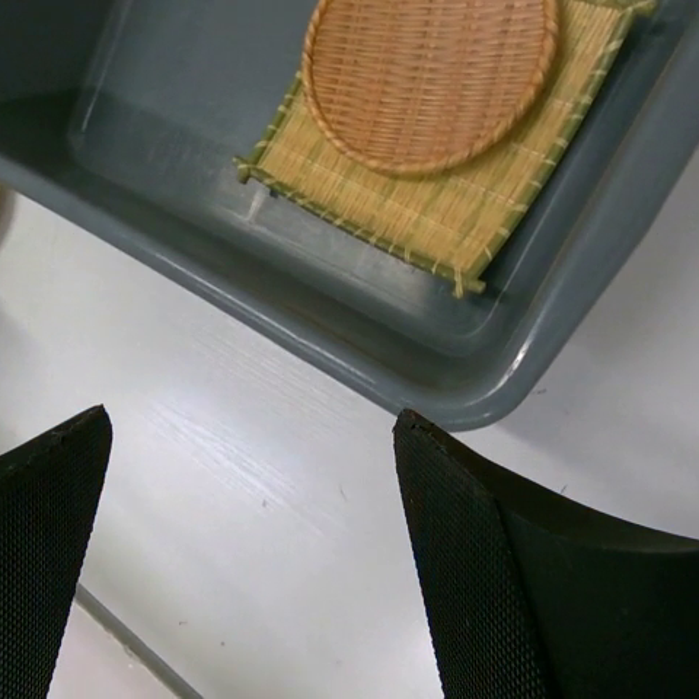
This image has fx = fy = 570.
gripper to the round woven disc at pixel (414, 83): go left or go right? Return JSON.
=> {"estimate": "right"}
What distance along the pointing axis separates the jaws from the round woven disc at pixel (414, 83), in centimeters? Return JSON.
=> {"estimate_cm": 32.9}
